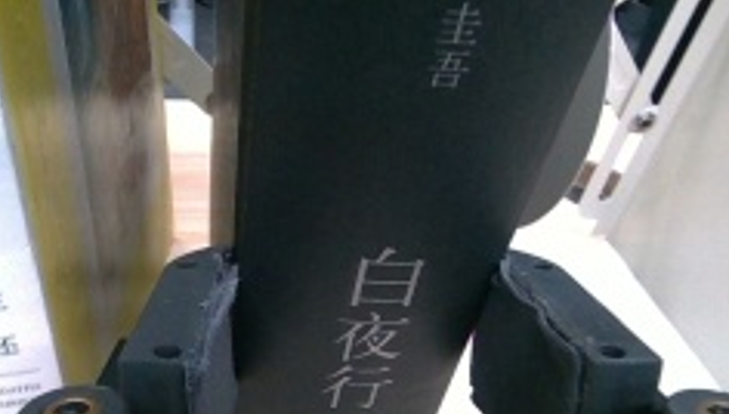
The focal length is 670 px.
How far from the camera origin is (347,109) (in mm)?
75

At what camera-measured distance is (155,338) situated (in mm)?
72

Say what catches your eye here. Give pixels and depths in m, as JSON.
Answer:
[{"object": "black book", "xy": [372, 254], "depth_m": 0.085}, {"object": "yellow book", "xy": [63, 131], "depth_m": 0.105}]

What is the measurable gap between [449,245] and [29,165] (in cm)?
5.5

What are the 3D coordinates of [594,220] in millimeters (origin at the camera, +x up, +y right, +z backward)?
(-8, 111, -340)

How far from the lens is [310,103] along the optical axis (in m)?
0.07

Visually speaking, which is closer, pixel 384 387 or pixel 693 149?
pixel 384 387

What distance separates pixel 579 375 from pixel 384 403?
33 millimetres

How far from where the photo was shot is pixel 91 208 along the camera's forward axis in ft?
0.41

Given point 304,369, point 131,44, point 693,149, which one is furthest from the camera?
point 693,149

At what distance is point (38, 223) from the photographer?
0.09 metres

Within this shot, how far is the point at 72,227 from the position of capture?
110 mm

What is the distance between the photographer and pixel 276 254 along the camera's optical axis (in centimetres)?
8.5

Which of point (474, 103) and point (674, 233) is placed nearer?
point (474, 103)

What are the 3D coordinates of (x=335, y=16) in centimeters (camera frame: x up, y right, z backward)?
(1.9, -0.3, -6.9)

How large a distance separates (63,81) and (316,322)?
5.8 centimetres

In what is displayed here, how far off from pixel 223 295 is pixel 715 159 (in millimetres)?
241

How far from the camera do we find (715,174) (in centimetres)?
27.0
